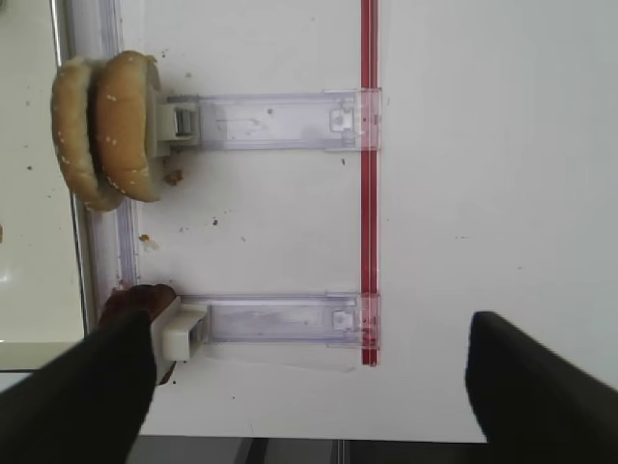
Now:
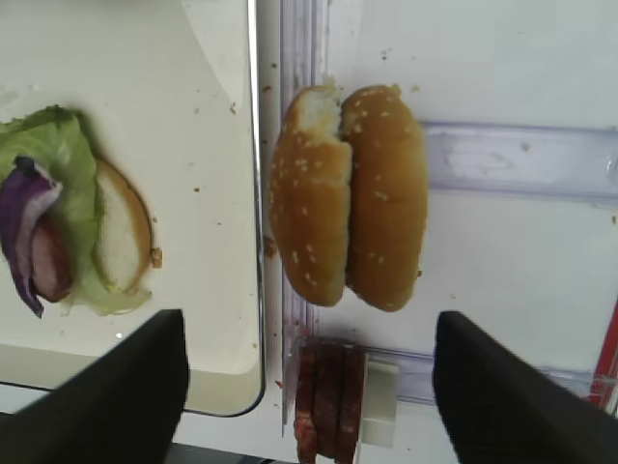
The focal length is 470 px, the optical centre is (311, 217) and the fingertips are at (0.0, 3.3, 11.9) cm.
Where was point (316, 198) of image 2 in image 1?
[60, 96]
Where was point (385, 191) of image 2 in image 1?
[113, 95]
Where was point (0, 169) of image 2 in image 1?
out of view
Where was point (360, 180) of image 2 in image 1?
[99, 91]
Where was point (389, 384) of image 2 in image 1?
[194, 315]
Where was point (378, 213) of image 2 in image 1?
[110, 110]
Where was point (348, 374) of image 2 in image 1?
[149, 296]
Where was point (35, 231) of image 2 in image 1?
out of view
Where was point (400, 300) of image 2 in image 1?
[139, 178]
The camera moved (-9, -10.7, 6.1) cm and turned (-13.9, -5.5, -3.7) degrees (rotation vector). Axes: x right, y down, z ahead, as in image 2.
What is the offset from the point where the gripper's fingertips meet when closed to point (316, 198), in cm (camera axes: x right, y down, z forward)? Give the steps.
Same point in image 1: (60, 96)
Lens distortion: small
Corrected for the turn = (60, 96) rotated by (13.9, 5.5, 3.7) degrees = (106, -43)
Shift in y = -43 - 198 = -241 px
Pixels from centre = -43 - 217 = -260 px
Depth = (focal length × move down - pixels from centre × move ahead) / shift = (470 × (-10.7) - (-260) × 6.1) / (-241) = (-5029 - (-1586)) / (-241) = -3443 / (-241) = 14.3 cm
Right of the camera = (x - centre x) × depth / focal length = (316 - 311) × 14.3 / 470 = 0.2 cm
Down from the camera = (y - centre y) × depth / focal length = (198 - 217) × 14.3 / 470 = -0.6 cm
Offset = (right, down, depth) - fingertips = (0.2, -0.6, 14.3) - (0.0, 3.3, 11.9) = (0.2, -3.9, 2.4) cm
Would closing now pinch that exact spot? no
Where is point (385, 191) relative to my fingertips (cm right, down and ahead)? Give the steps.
Same point in image 1: (113, 95)
Lens distortion: small
Corrected for the turn = (113, 95) rotated by (13.9, 5.5, 3.7) degrees = (160, -43)
Shift in y = -43 - 191 = -234 px
Pixels from centre = -43 - 217 = -260 px
Depth = (focal length × move down - pixels from centre × move ahead) / shift = (470 × (-10.7) - (-260) × 6.1) / (-234) = (-5029 - (-1586)) / (-234) = -3443 / (-234) = 14.7 cm
Right of the camera = (x - centre x) × depth / focal length = (385 - 311) × 14.7 / 470 = 2.3 cm
Down from the camera = (y - centre y) × depth / focal length = (191 - 217) × 14.7 / 470 = -0.8 cm
Offset = (right, down, depth) - fingertips = (2.3, -0.8, 14.7) - (0.0, 3.3, 11.9) = (2.3, -4.1, 2.8) cm
Would closing now pinch that exact spot? no
